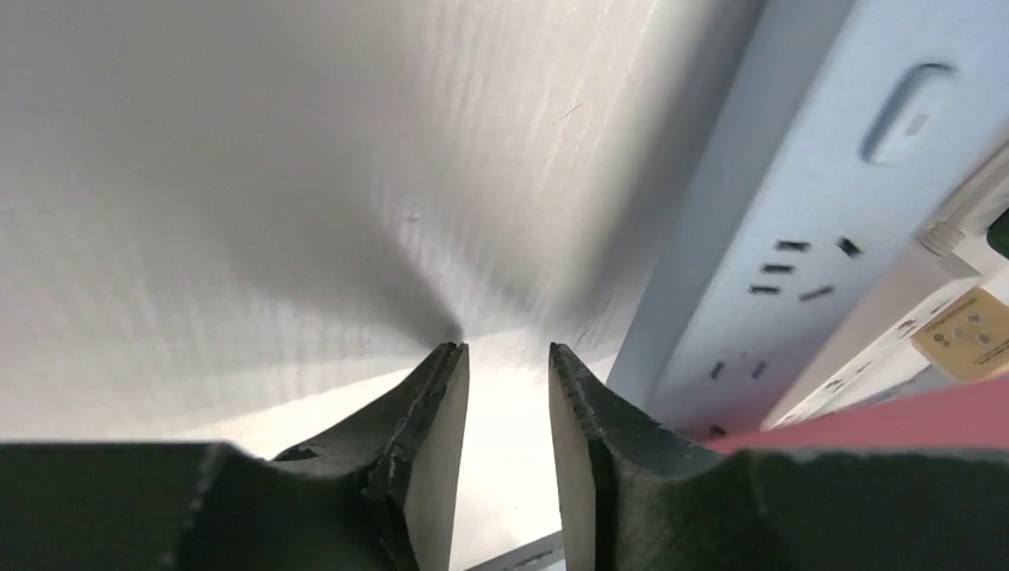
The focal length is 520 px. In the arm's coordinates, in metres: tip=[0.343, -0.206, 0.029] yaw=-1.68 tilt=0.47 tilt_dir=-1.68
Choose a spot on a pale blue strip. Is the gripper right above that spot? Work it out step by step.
Pale blue strip: pixel (809, 202)
Going straight down, the gripper lands at: (490, 332)
Offset right in the image ~ 0.054 m
Offset up in the image ~ 0.058 m
Image right, in the arm's axes = (cos(yaw), sin(yaw)) = (cos(-1.68), sin(-1.68)) = (-0.109, -0.994)
Image up, in the arm's axes = (-sin(yaw), cos(yaw)) = (0.994, -0.109)
Move = offset right * image right + offset up * image up = 0.054 * (-0.109, -0.994) + 0.058 * (0.994, -0.109) = (0.052, -0.060) m
Target = tip + move = (0.343, -0.206) + (0.052, -0.060) = (0.395, -0.266) m
Distance to move = sqrt(0.052**2 + (-0.060)**2) = 0.079 m
Lined up (within 0.02 m)? 0.079 >= 0.02, so no
